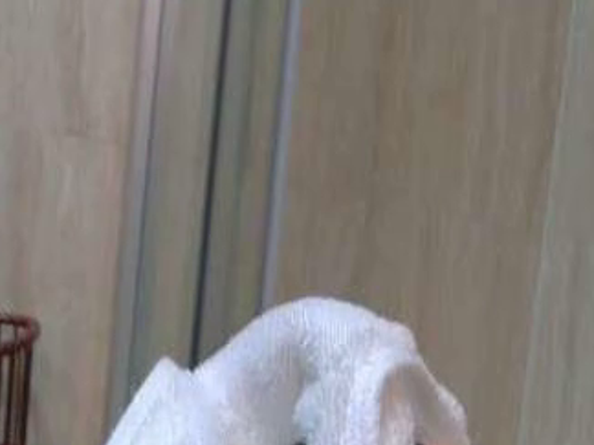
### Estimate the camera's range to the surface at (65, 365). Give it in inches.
Approximately 36.1 inches.

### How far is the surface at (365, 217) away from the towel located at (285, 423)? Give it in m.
I'd say 0.910 metres.

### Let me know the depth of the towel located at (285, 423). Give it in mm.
It's 211 millimetres away.

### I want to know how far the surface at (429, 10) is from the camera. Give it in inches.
The camera is 44.9 inches from the surface at (429, 10).

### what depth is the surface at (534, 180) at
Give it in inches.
The depth is 49.2 inches.

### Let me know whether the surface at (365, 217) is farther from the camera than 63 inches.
Nope

